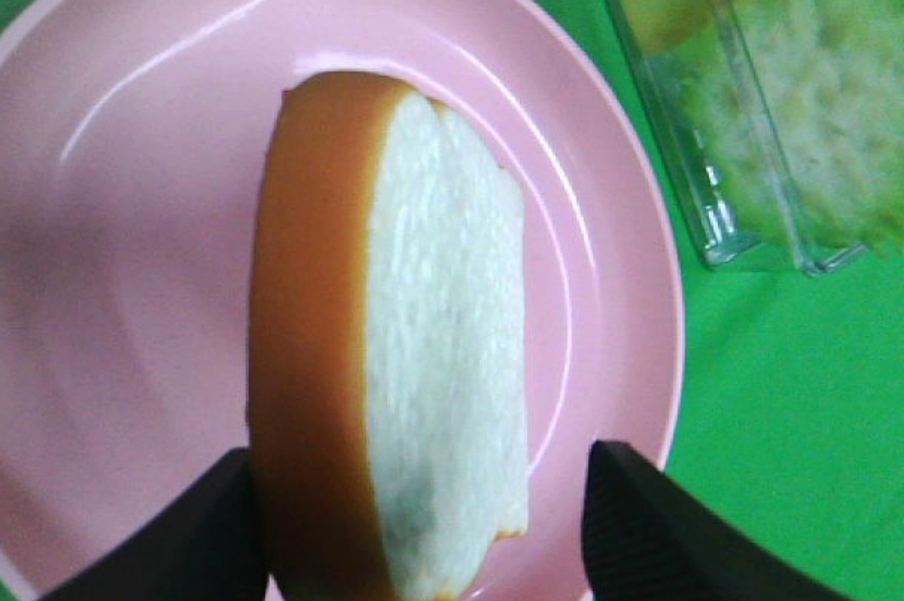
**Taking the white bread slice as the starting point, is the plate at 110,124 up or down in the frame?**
Up

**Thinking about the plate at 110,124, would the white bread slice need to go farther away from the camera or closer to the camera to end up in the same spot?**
Farther

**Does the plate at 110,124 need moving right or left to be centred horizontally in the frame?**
Right

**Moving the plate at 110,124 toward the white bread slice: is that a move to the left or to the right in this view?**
Right

